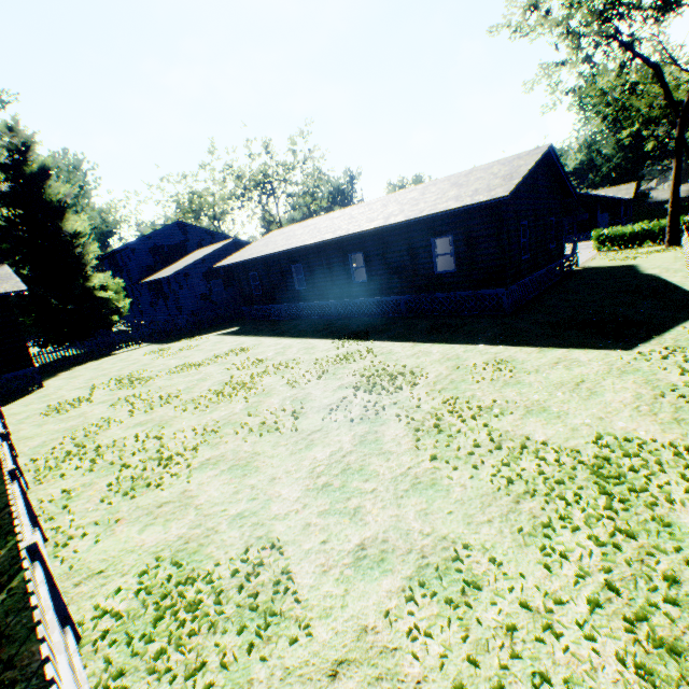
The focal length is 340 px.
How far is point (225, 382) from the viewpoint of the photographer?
38.1ft

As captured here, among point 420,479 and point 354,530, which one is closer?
point 354,530

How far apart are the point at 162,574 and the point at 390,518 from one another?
2.93 m

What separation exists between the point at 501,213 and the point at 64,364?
83.0 ft

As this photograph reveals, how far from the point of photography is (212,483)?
236 inches

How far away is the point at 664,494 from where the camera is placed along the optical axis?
13.2 ft

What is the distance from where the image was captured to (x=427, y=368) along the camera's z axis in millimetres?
9680

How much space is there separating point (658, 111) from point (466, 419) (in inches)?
2030

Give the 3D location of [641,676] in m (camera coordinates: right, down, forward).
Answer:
(2.19, 2.45, 2.54)

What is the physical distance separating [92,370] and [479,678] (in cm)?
2128

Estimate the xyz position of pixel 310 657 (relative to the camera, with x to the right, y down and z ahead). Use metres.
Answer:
(-0.30, 2.79, 3.08)

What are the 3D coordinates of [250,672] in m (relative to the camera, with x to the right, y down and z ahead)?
(-0.83, 2.90, 3.04)

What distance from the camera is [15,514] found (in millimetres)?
3773

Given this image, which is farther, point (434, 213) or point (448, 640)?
point (434, 213)

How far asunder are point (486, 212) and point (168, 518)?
14154 mm

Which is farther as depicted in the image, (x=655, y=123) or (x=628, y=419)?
(x=655, y=123)

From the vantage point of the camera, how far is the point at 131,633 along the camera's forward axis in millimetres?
3527

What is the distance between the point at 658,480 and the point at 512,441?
177cm

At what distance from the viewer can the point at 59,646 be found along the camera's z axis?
7.89 ft

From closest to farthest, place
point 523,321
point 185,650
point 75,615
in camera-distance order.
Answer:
point 185,650, point 75,615, point 523,321

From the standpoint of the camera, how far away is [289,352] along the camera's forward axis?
14484 mm

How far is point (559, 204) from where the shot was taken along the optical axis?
64.7ft

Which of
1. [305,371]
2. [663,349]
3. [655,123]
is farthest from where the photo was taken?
[655,123]
